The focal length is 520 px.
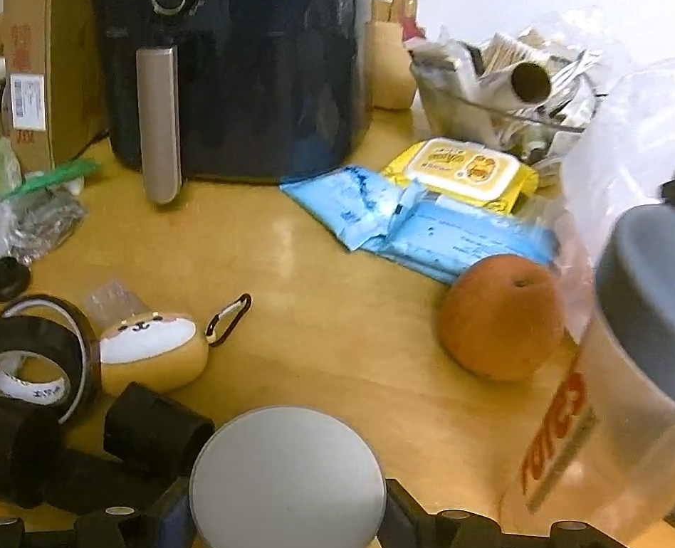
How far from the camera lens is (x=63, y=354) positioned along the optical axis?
0.26 metres

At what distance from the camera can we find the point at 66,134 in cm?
50.7

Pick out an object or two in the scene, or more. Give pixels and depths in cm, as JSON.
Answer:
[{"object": "dog-shaped case", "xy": [153, 349], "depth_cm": 28.4}, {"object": "wooden table", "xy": [338, 324], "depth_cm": 36.3}, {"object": "white lid", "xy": [286, 495], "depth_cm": 11.6}, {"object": "black air fryer", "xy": [238, 33], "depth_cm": 40.0}]

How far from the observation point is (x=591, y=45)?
1.704ft

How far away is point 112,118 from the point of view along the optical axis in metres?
0.49

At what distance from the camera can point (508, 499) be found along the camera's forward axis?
250mm

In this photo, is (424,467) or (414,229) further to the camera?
(414,229)

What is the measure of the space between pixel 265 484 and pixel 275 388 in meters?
0.20

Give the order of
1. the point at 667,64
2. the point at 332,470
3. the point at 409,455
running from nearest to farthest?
the point at 332,470 < the point at 409,455 < the point at 667,64

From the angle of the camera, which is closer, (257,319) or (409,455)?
(409,455)

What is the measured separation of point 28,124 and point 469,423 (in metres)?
0.49

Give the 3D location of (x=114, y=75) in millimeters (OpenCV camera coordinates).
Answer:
(-203, -195, 451)

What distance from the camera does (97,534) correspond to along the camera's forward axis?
77 mm

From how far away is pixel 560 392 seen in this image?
0.20 meters

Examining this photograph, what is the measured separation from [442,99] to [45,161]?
0.40 metres

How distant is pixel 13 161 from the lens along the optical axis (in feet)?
1.47

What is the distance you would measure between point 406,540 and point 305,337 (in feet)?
0.84

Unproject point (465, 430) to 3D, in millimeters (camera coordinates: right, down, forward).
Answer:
(77, 90, 300)
